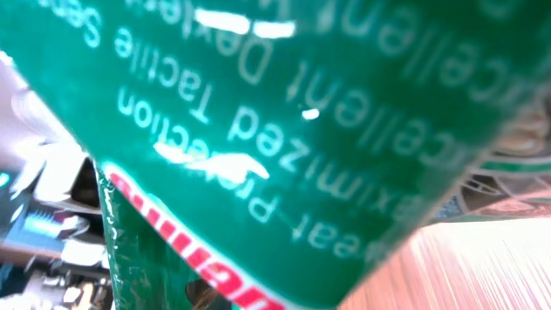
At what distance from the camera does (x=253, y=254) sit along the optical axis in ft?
0.206

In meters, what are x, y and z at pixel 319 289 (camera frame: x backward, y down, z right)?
(-0.059, 0.028, 0.009)

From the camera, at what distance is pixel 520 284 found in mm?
176

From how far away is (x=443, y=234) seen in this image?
22.1 cm

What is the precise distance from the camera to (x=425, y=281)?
0.719 feet

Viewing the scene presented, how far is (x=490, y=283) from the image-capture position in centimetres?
18.7

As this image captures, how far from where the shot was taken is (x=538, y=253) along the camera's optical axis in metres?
0.174

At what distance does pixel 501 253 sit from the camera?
0.617 ft

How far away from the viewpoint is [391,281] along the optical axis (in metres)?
0.240

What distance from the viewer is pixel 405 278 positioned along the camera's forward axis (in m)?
0.232
